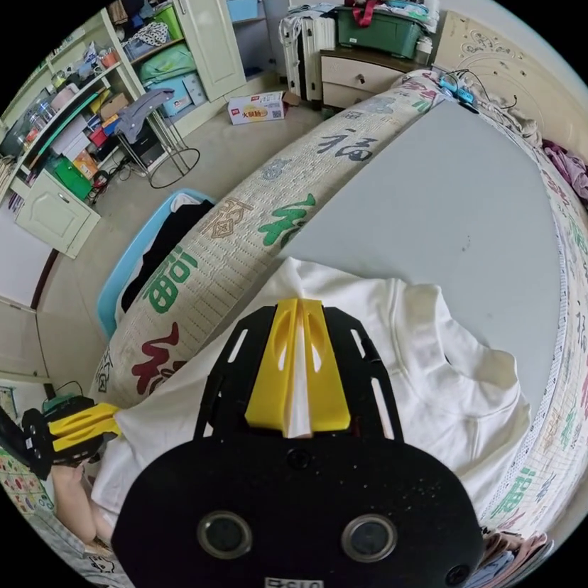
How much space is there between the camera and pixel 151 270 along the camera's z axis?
1.721 ft

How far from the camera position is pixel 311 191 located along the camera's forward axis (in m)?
0.312

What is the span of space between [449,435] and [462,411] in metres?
0.035

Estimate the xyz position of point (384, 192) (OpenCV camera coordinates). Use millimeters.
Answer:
(148, -171, 288)

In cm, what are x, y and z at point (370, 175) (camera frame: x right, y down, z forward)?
(13.2, -21.1, 30.3)

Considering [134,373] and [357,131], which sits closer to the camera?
[134,373]

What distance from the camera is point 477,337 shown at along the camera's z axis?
199 millimetres

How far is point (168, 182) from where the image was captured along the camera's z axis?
1.191 metres

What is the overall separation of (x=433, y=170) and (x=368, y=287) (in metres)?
0.331

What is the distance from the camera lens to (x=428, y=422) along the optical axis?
0.172 metres

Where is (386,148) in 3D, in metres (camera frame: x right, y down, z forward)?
(0.191, -0.309, 0.333)

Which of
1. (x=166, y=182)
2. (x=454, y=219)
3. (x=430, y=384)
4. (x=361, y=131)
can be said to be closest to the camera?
(x=430, y=384)

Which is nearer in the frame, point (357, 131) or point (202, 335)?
point (202, 335)

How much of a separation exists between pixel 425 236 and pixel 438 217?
5.9 centimetres

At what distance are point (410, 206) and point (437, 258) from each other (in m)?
0.099

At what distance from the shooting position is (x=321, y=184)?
31.7 cm

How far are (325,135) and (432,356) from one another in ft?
1.624

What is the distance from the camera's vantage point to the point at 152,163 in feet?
3.973

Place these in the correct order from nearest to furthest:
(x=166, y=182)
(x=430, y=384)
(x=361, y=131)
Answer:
(x=430, y=384) → (x=361, y=131) → (x=166, y=182)

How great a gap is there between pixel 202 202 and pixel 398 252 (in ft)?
1.999

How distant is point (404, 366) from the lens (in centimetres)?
19.8

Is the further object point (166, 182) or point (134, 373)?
point (166, 182)

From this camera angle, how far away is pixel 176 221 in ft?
1.904
